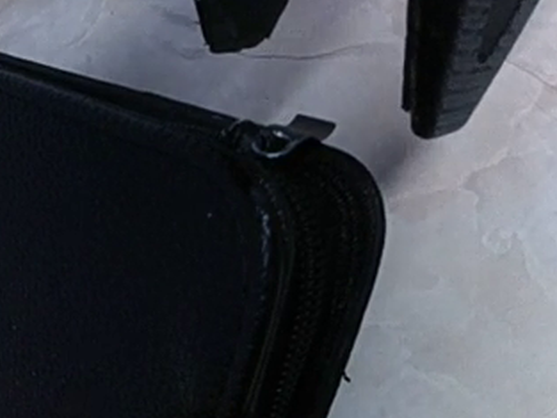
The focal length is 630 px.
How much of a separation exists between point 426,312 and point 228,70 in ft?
0.365

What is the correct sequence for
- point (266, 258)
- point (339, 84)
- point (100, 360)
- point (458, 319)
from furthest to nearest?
point (339, 84) → point (458, 319) → point (100, 360) → point (266, 258)

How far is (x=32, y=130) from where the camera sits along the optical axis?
0.112 meters

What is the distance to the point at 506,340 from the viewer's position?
15.4 centimetres

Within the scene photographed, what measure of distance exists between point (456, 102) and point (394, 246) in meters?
0.081

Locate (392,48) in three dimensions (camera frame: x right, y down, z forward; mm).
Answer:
(39, -53, 207)

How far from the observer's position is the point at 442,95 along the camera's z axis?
0.093 metres

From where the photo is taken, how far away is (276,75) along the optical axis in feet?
0.699

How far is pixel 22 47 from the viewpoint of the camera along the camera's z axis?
25.8cm

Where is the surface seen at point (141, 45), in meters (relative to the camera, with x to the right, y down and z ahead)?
(-0.054, -0.064, 0.238)

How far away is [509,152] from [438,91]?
0.096 m

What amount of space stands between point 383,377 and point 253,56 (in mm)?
122

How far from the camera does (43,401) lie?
117 mm

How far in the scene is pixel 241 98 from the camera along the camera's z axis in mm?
212

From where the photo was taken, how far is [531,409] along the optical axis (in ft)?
0.473

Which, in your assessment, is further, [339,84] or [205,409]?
[339,84]

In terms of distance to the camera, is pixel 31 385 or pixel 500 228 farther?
pixel 500 228

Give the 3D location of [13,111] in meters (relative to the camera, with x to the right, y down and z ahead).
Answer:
(-0.052, -0.019, 0.115)

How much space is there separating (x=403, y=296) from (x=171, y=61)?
0.408ft

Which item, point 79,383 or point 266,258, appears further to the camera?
point 79,383

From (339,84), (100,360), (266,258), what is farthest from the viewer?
(339,84)

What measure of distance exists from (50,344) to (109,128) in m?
0.044

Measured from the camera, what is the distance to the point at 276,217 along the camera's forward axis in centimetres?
8.4
